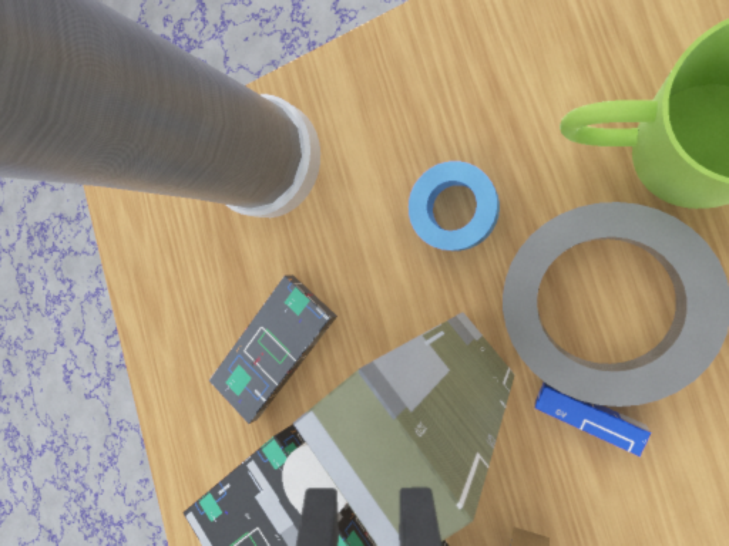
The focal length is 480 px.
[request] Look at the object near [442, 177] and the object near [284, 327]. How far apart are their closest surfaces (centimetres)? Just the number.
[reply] 8.7
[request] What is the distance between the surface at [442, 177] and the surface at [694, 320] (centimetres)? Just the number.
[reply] 16.1
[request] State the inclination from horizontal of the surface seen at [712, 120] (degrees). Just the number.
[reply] 0
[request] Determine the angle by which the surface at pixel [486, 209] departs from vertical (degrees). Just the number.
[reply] 90
